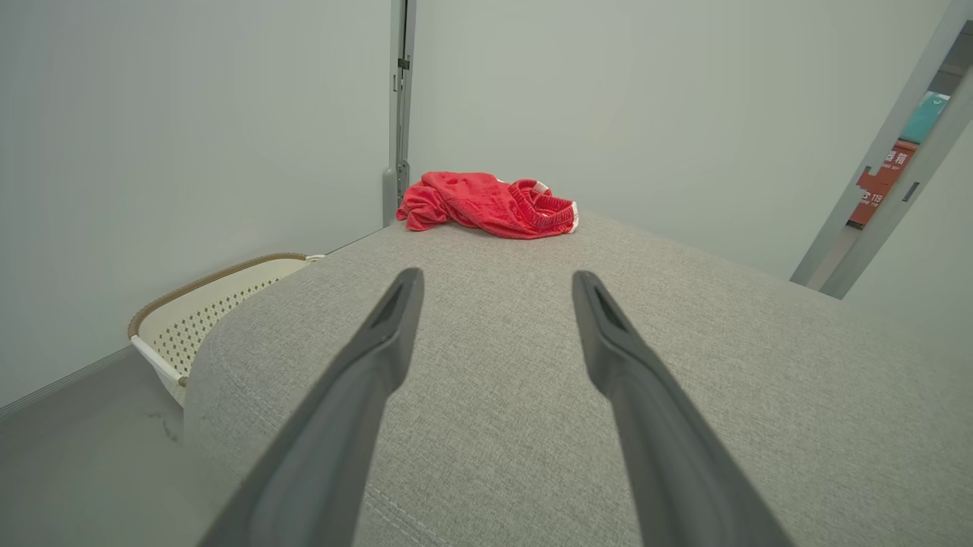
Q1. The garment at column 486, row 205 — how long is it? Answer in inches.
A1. close to 8.6 inches

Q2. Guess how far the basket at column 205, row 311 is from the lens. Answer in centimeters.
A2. Roughly 62.8 centimeters.

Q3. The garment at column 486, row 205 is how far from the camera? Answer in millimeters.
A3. About 432 millimeters.

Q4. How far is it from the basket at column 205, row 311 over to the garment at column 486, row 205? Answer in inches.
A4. About 21.5 inches apart.

